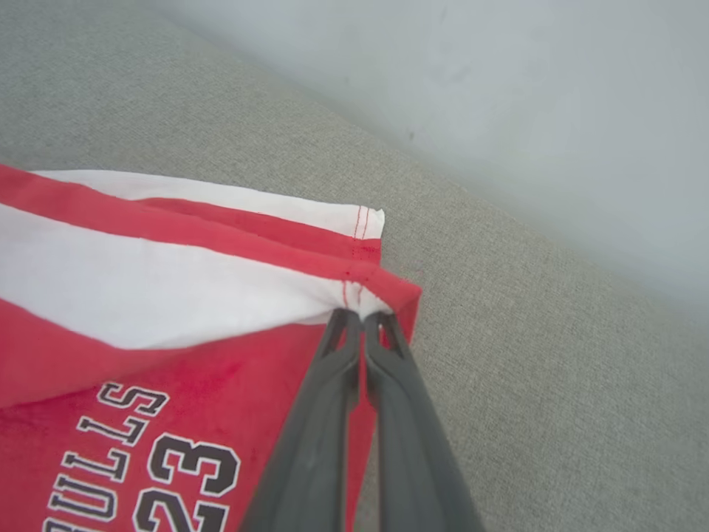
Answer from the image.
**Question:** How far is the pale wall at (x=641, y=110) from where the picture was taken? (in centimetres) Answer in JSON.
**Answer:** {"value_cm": 26.9}

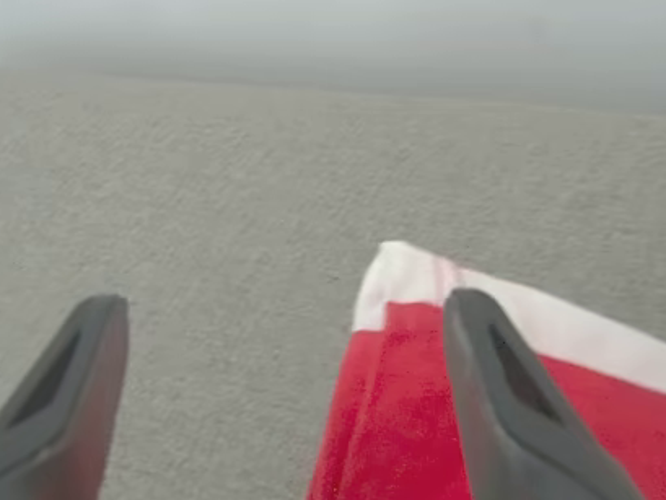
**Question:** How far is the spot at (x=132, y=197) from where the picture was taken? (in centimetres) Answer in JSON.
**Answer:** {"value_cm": 33.3}

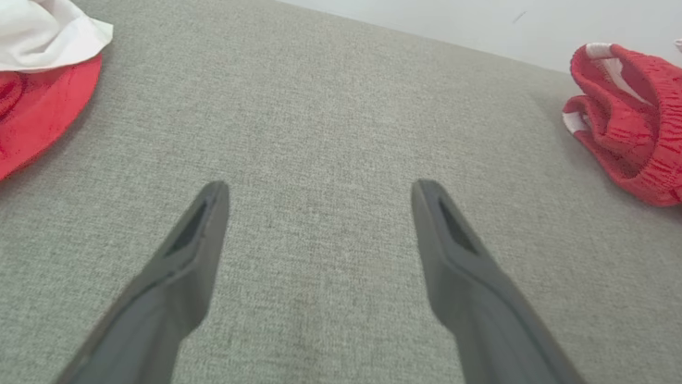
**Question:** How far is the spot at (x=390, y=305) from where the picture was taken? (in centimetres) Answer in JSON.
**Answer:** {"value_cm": 19.1}

